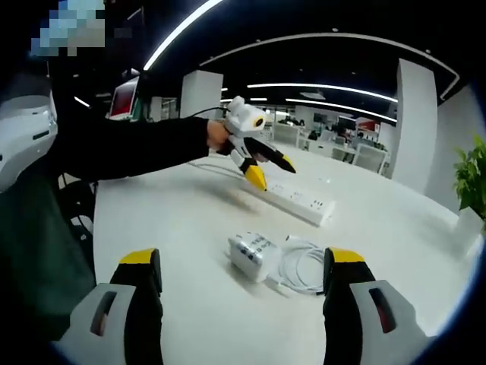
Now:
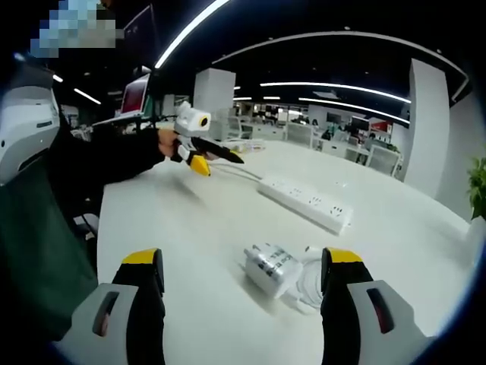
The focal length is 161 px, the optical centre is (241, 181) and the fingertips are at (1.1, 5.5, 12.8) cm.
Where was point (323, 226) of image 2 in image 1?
[302, 218]
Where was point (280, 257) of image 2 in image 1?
[260, 243]
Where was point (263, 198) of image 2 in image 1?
[245, 193]
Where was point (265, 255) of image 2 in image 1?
[247, 242]
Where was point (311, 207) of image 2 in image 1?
[291, 201]
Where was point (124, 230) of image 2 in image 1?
[118, 230]
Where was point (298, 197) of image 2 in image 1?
[279, 192]
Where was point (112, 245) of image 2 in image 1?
[107, 245]
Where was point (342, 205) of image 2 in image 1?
[324, 199]
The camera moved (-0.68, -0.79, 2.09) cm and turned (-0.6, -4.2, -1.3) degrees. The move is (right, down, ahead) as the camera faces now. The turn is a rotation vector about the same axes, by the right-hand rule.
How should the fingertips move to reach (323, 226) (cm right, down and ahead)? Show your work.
Same point in image 1: (302, 218)
Lens distortion: too large to triangulate
Depth ≈ 25.6 cm
Right of the camera ≈ 14.8 cm
Down from the camera ≈ 8.2 cm
From the fingertips = (right, down, depth) - fingertips = (14.8, 8.2, 25.6) - (1.1, 5.5, 12.8) = (13.7, 2.7, 12.8) cm
Would the fingertips close on that exact spot? no
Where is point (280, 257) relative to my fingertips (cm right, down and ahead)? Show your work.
Same point in image 1: (260, 243)
Lens distortion: too large to triangulate
Depth ≈ 13.3 cm
Right of the camera ≈ 3.6 cm
Down from the camera ≈ 7.0 cm
From the fingertips = (right, down, depth) - fingertips = (3.6, 7.0, 13.3) - (1.1, 5.5, 12.8) = (2.5, 1.5, 0.5) cm
Would the fingertips close on that exact spot? maybe
